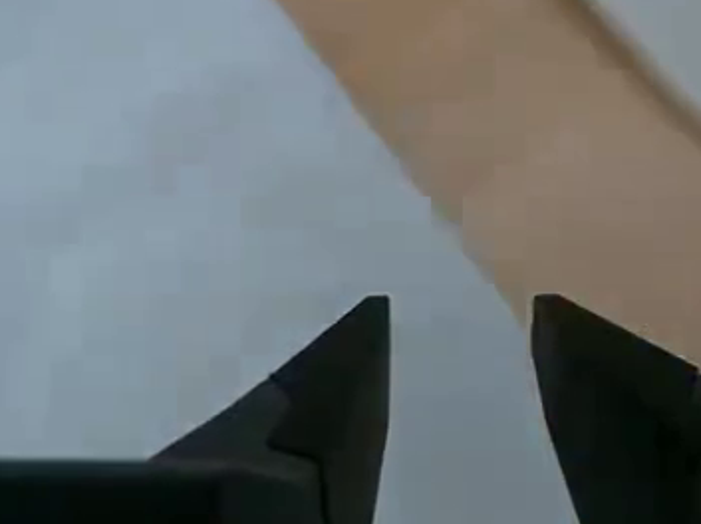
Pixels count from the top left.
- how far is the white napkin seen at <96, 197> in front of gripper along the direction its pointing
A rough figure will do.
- Around 4 centimetres
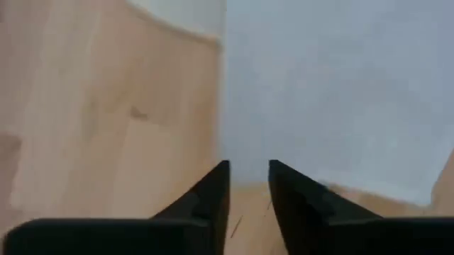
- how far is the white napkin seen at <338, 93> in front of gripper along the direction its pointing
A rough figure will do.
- Around 11 centimetres
